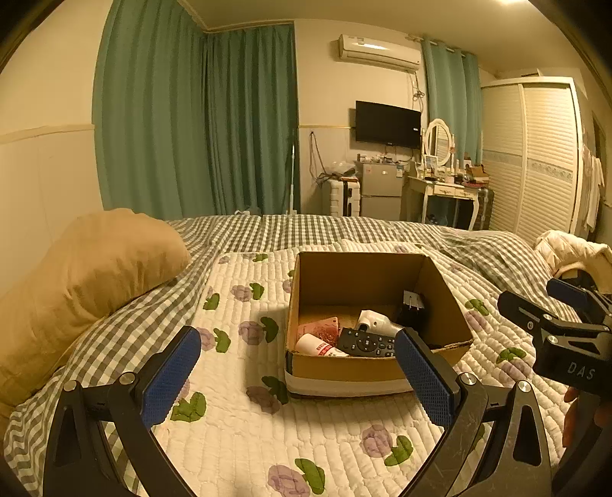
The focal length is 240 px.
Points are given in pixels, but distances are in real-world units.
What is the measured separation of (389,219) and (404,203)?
332 millimetres

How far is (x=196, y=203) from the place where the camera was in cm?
188.7

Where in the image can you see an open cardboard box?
(444, 302)

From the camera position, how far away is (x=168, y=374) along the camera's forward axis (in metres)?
0.07

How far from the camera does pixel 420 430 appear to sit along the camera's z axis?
8.31 inches

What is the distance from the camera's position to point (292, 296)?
0.28 meters

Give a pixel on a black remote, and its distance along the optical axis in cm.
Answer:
(367, 342), 29.2 cm

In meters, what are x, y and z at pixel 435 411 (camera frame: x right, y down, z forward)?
(0.049, 0.053, 0.060)

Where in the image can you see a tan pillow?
(92, 275)

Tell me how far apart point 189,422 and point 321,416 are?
15.7cm

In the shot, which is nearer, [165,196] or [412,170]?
[165,196]

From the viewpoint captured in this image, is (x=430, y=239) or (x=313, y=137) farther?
(x=313, y=137)

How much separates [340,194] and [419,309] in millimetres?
1756

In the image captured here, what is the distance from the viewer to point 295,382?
0.24 m

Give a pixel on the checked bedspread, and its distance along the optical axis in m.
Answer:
(268, 226), 0.699 m

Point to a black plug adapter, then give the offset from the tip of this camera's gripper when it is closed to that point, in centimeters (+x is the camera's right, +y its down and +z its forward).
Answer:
(412, 310), offset (17.5, 3.8, 19.0)

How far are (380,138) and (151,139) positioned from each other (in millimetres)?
2033

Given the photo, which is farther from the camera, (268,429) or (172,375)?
(268,429)

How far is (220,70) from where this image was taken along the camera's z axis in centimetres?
176.1

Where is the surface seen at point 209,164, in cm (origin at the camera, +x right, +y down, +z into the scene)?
(-89.1, -99.4, 215.5)

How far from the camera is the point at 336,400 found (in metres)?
0.27

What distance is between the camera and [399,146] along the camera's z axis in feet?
6.86
